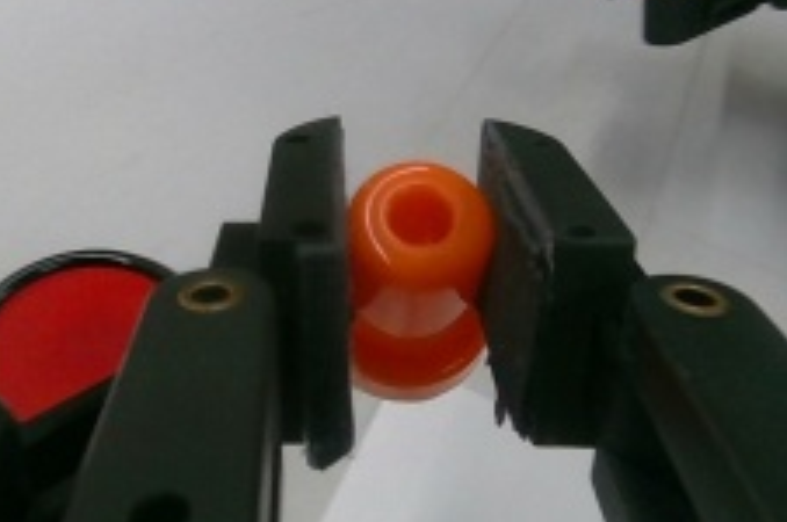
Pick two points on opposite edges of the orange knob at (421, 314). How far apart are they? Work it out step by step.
True size ≈ 3.1 cm
Opposite edges: (421, 165), (421, 398)
Size in pixels = 398 - 165 = 233 px
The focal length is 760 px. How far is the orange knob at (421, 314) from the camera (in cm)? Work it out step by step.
Distance from the camera = focal length * true size / size in pixels = 760 * 3.1 / 233 = 10.1 cm
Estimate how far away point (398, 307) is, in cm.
9.7
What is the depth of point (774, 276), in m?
0.279
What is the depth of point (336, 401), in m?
0.080
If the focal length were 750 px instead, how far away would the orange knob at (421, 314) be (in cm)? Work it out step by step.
Distance from the camera = focal length * true size / size in pixels = 750 * 3.1 / 233 = 10.0 cm
